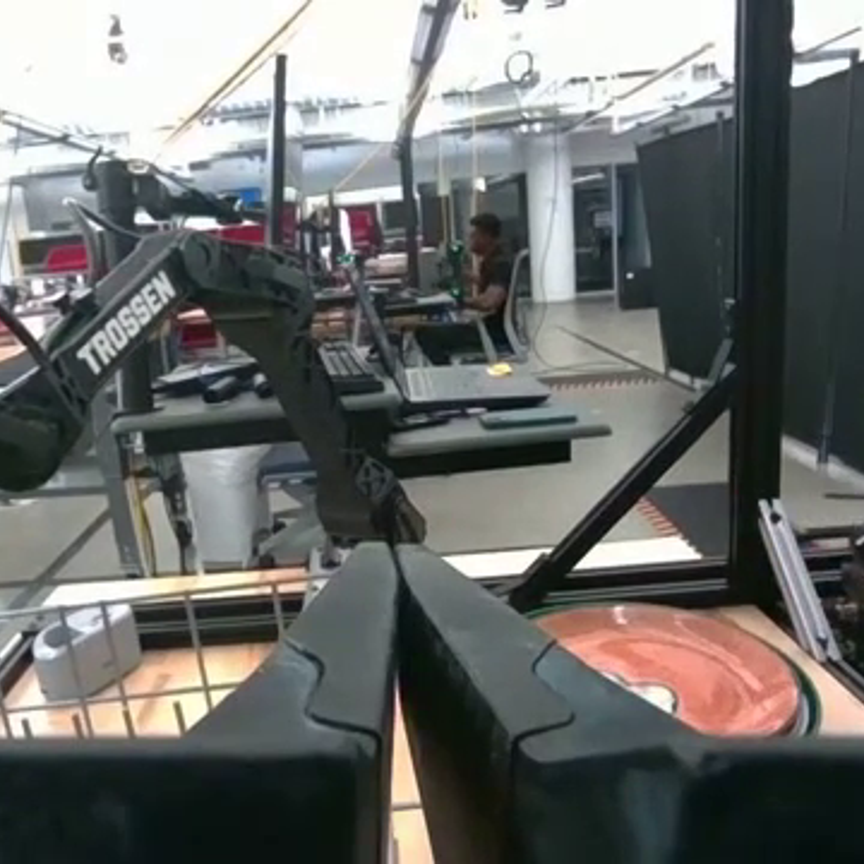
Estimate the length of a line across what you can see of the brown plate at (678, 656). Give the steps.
Real size ≈ 18.1 cm
Opposite edges: (596, 607), (793, 722)
Size in pixels = sqrt((793 - 596)^2 + (722 - 607)^2) = 228 px
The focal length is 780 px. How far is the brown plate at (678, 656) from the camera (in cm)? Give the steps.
Depth = focal length * real size / size in pixels = 780 * 18.1 / 228 = 61.9 cm
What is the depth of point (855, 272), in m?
3.23
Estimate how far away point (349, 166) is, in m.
4.75
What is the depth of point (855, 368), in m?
3.31
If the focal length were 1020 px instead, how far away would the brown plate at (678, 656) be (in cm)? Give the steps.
Depth = focal length * real size / size in pixels = 1020 * 18.1 / 228 = 81.0 cm
